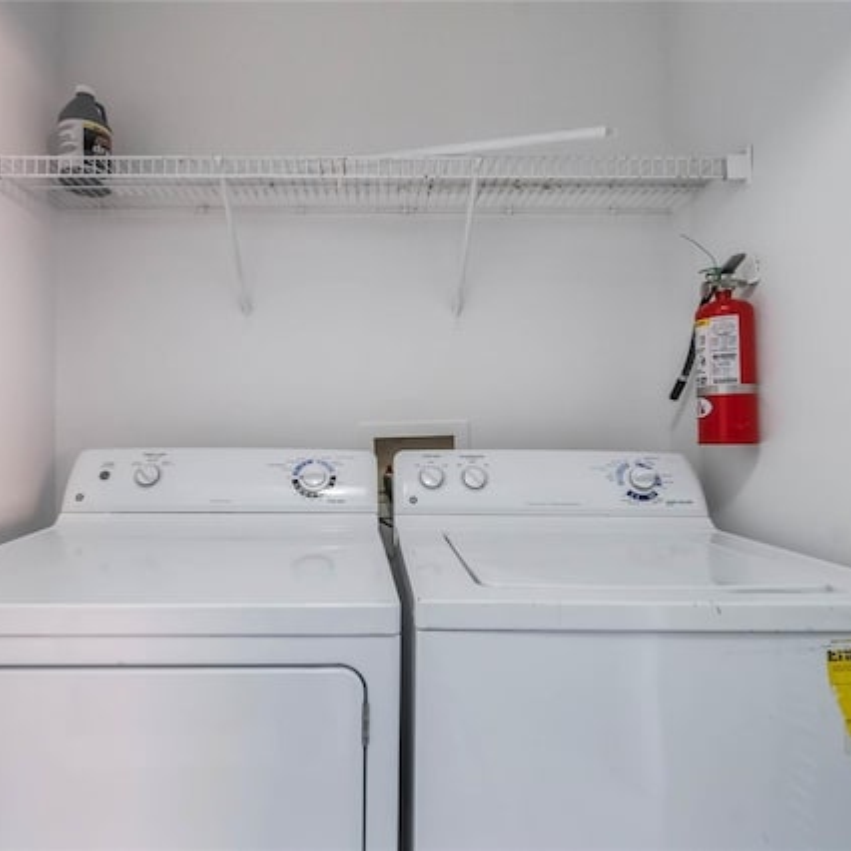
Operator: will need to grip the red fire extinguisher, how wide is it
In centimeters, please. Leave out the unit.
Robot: 12
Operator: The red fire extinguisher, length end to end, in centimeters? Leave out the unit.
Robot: 32
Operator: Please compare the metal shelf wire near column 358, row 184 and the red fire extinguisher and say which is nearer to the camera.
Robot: red fire extinguisher
